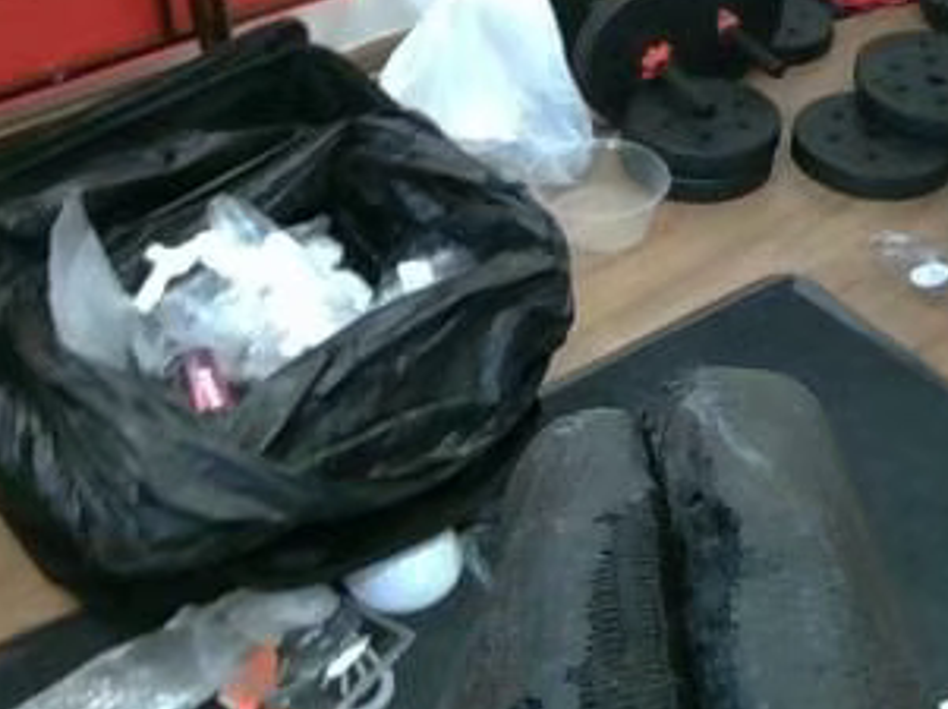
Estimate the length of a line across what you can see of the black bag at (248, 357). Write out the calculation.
Actual span ≈ 45.6 cm
Edges: (136, 91), (340, 572)
Span in pixels = √((340 - 136)² + (572 - 91)²) = 522 px
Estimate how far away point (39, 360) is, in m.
0.918
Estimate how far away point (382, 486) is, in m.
0.992
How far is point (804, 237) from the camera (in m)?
1.499
